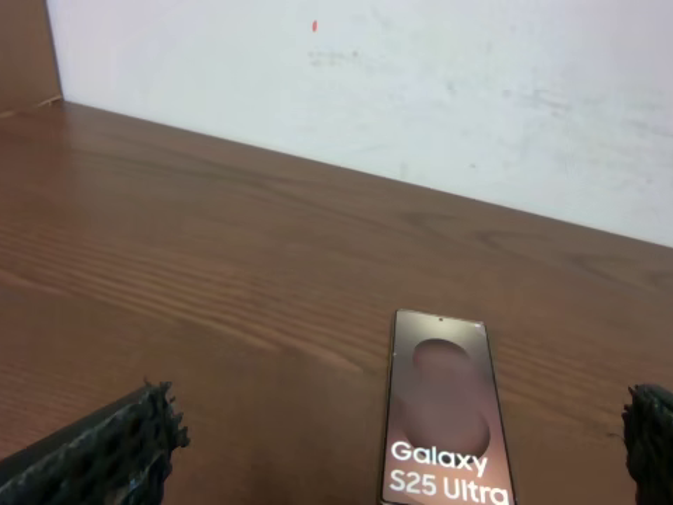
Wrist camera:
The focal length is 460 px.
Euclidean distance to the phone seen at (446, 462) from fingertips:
19.0 centimetres
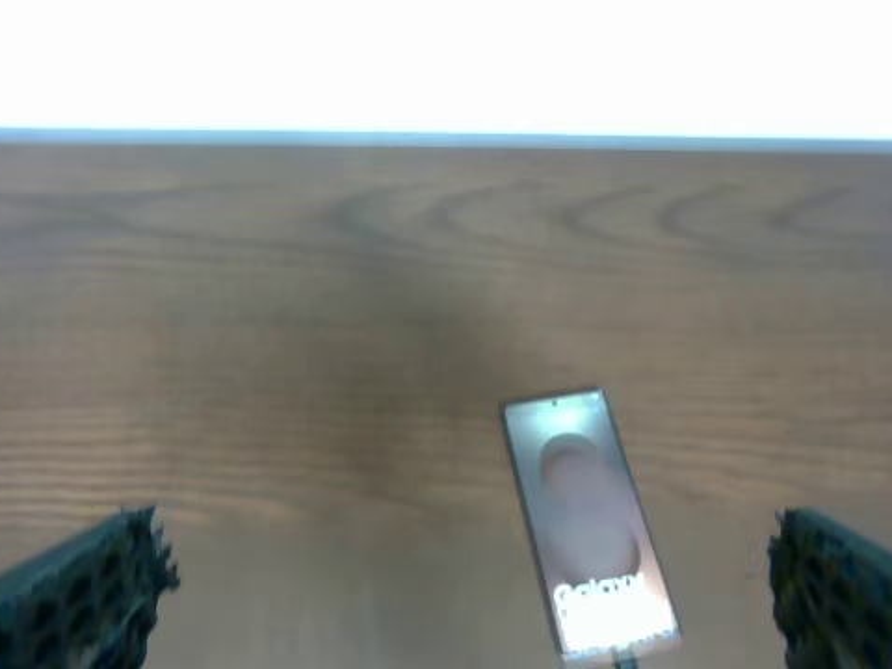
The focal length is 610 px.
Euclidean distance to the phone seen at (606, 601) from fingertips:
31.5 centimetres
